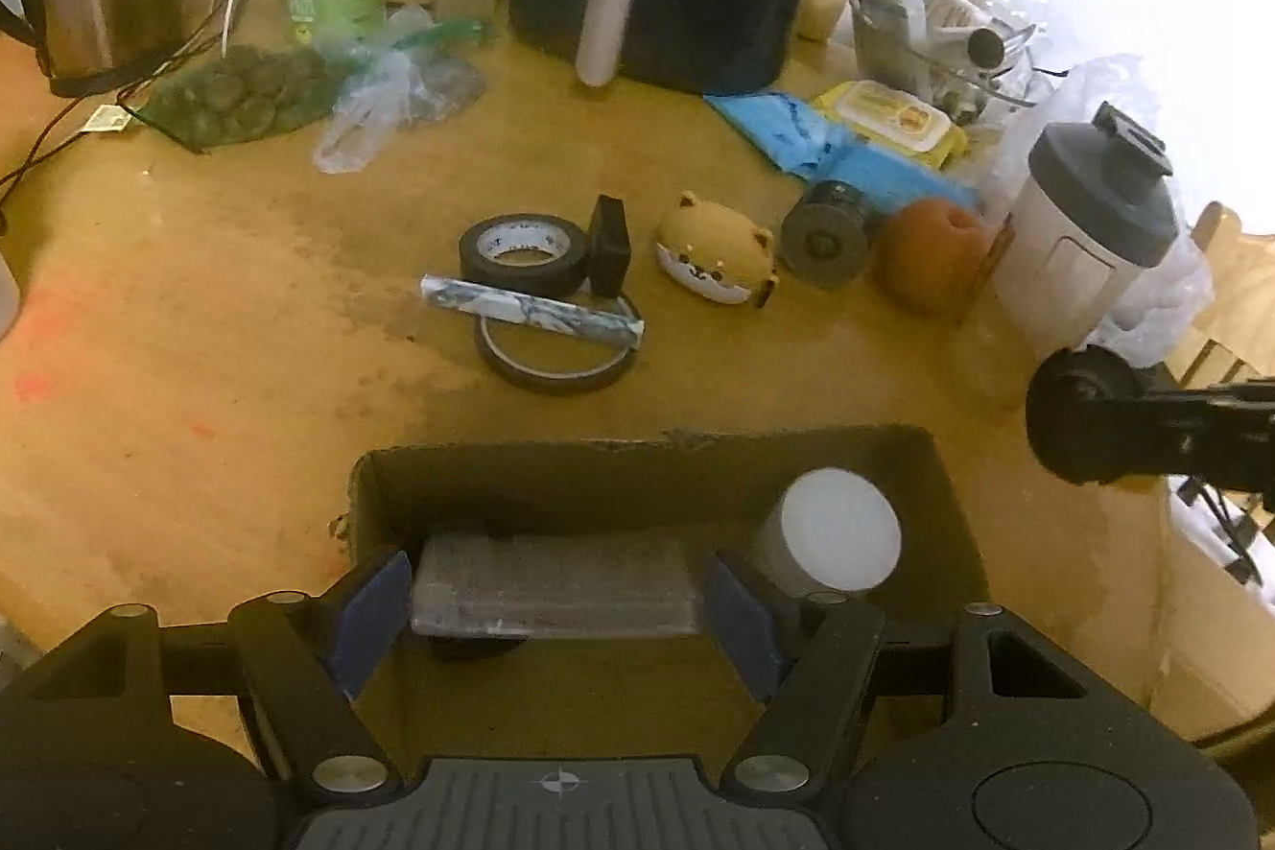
Prompt: Does a 9cm opening suffice to grasp the tan animal toy across its width?
A: Yes B: No
Response: A

Prompt: closer one? the white round lid / the tan animal toy
A: the white round lid B: the tan animal toy
Response: A

Prompt: Calculate the distance from the tan animal toy at (711, 246) to the black tape roll at (487, 242).
A: 13cm B: 20cm
Response: A

Prompt: The tan animal toy, length end to end?
A: 4cm B: 7cm
Response: B

